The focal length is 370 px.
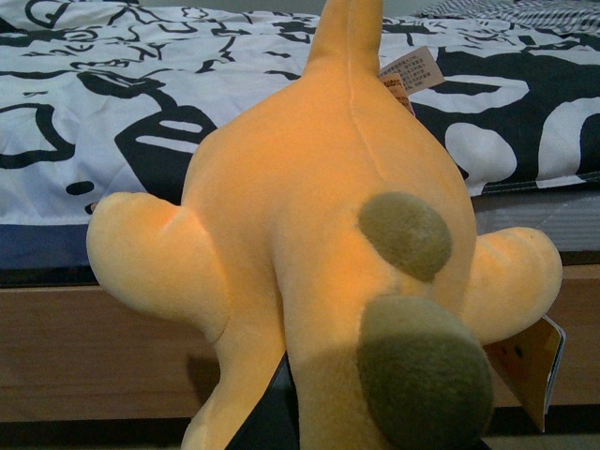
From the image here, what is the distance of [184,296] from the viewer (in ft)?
0.377

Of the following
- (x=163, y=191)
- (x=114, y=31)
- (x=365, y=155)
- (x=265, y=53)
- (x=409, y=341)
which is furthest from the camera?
(x=114, y=31)

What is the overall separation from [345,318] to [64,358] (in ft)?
1.131

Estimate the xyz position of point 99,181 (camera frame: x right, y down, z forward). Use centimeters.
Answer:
(-12.8, -3.0, 23.7)

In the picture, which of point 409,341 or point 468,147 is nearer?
point 409,341

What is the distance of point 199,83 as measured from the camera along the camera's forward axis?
0.327 meters

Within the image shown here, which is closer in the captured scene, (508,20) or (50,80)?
(50,80)

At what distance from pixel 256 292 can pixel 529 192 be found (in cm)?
23.8

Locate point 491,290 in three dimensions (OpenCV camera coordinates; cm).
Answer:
(6.7, 2.1, 12.9)

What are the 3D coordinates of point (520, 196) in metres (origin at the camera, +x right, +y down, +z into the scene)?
(0.157, -0.023, 0.264)

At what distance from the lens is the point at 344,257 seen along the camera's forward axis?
68 millimetres

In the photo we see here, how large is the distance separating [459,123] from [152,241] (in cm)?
22.5

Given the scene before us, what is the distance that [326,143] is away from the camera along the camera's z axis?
0.102 metres

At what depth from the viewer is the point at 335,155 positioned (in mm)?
97

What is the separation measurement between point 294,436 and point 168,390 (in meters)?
0.331

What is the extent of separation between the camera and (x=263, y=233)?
10.1cm

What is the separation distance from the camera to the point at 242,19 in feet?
3.068

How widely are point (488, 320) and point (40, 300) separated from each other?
0.309 metres

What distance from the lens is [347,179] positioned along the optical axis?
85mm

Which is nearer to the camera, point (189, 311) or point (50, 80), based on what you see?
point (189, 311)

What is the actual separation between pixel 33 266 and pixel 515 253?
0.311 meters

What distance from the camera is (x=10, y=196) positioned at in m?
0.234

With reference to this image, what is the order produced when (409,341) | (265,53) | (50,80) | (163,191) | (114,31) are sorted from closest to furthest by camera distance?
(409,341), (163,191), (50,80), (265,53), (114,31)
